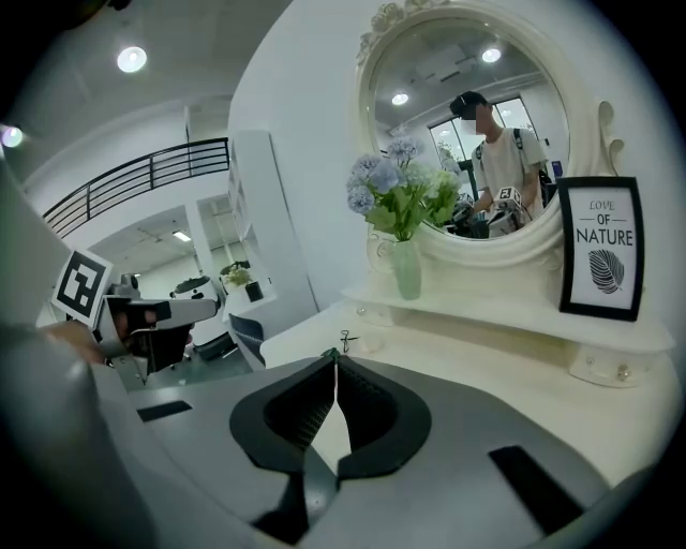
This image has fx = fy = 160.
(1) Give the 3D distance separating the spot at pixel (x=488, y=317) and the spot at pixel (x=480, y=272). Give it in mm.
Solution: 120 mm
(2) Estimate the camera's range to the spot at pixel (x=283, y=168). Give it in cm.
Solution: 86.6 cm
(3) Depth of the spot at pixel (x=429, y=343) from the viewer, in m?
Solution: 0.310 m
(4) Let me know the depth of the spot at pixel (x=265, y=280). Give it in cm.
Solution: 137.3 cm
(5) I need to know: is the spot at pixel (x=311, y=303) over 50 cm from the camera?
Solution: Yep
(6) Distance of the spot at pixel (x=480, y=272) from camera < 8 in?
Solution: Nope
